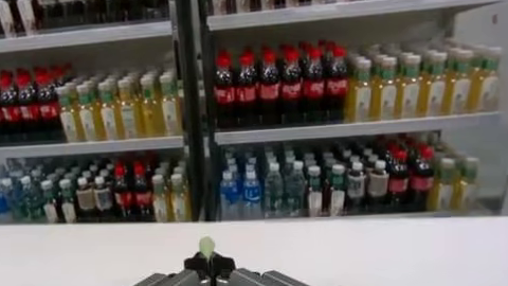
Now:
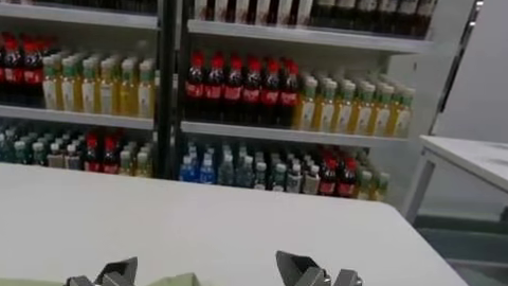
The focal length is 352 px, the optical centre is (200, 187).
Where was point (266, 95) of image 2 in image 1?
[309, 88]
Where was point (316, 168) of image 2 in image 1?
[382, 164]
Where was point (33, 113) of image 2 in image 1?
[55, 149]
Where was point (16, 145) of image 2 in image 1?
[43, 185]
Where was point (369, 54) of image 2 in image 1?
[428, 16]
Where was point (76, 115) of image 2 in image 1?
[100, 144]
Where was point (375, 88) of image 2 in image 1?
[446, 56]
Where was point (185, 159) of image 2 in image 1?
[225, 175]
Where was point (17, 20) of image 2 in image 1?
[26, 53]
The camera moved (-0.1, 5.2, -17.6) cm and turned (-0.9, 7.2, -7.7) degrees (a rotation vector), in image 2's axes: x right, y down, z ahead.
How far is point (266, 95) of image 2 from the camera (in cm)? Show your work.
Match in image 1: (309, 88)
Lens distortion: small
Corrected for the turn = (309, 88) rotated by (0.9, -7.2, 7.7) degrees = (275, 97)
Shift in x = 275 - 266 = 9 px, too small to triangulate
Depth ≈ 133.0 cm
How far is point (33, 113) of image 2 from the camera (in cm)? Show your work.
Match in image 1: (55, 149)
Lens distortion: small
Corrected for the turn = (55, 149) rotated by (0.9, -7.2, 7.7) degrees = (7, 117)
Shift in x = 7 - 33 = -26 px
Pixels from centre = 7 - 200 = -193 px
Depth = (focal length · move right - pixels from centre · move ahead) / shift = (352 · (-0.1) - (-193) · (-17.6)) / (-26) = (-35.2 - 3396.8) / (-26) = -3432 / (-26) = 132.0 cm
